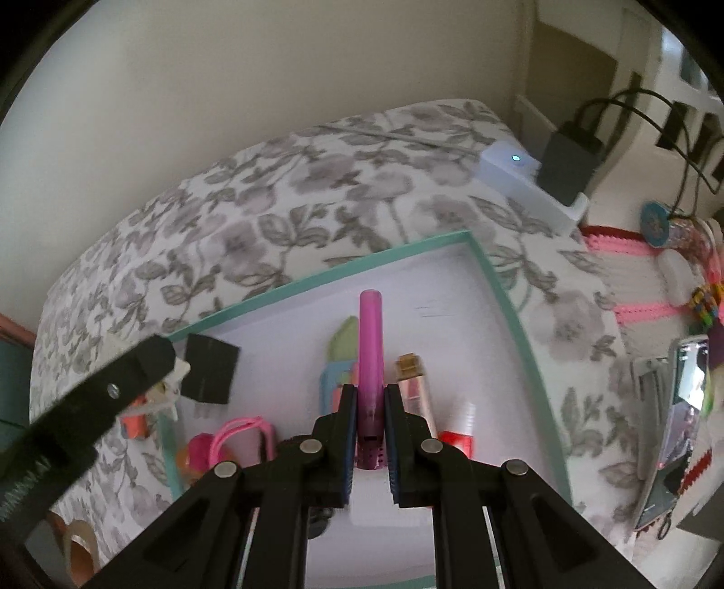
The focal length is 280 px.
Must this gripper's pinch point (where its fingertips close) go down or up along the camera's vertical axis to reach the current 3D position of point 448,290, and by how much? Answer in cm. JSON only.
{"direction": "up", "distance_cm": 5.9}

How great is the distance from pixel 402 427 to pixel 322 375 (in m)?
0.105

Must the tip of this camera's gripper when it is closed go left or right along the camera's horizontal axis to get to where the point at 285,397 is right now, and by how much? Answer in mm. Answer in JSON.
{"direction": "left", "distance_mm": 62}

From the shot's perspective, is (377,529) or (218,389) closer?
(377,529)

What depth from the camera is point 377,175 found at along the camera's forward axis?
25.8 cm

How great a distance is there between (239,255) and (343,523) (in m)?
0.255

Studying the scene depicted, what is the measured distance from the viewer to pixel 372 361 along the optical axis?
0.372 feet

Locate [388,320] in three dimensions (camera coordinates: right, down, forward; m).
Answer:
(0.016, 0.001, 0.202)

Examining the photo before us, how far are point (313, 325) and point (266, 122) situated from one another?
1.108 feet

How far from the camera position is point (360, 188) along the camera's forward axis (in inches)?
10.02

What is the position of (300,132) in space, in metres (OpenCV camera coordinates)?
(-0.093, -0.260, 0.318)

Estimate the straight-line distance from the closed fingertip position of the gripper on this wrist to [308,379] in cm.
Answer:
8.1

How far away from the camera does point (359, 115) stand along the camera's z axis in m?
0.311

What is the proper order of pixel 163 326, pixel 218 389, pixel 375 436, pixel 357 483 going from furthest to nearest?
pixel 163 326 > pixel 218 389 > pixel 357 483 > pixel 375 436

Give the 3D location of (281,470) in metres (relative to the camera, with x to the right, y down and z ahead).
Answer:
(-0.023, 0.040, 0.065)

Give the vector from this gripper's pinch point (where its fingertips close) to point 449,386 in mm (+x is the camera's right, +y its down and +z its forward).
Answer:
(55, 9, 50)

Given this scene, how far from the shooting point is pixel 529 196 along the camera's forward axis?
0.674 feet

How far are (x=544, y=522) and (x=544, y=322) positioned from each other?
173 millimetres

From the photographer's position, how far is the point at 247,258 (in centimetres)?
25.1

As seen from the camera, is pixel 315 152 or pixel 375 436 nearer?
pixel 375 436

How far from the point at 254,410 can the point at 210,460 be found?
57mm

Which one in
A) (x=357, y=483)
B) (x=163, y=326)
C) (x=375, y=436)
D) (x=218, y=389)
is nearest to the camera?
(x=375, y=436)

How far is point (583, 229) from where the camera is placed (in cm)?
20.8

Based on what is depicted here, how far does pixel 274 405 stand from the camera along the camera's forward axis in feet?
0.639

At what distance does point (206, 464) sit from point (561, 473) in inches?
9.46

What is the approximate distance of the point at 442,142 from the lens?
0.261 meters

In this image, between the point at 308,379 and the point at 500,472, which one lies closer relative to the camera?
the point at 500,472
